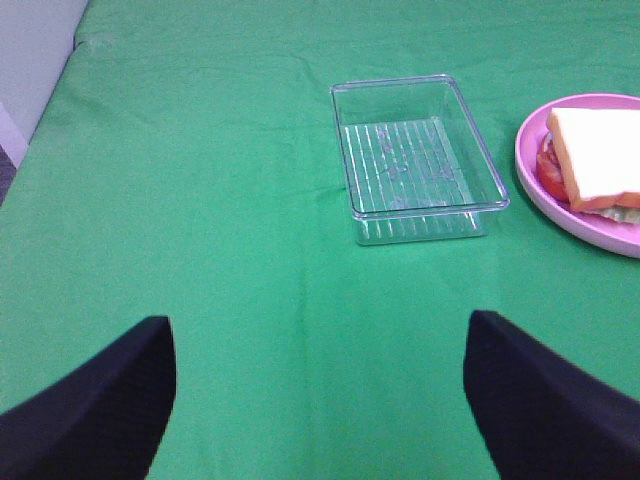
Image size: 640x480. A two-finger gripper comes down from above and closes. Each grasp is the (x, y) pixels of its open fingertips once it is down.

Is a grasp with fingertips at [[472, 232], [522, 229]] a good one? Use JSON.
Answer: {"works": false, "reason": "finger_hits_object"}

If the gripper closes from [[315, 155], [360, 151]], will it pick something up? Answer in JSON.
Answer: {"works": true}

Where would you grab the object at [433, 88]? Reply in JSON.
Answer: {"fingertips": [[442, 144], [487, 142]]}

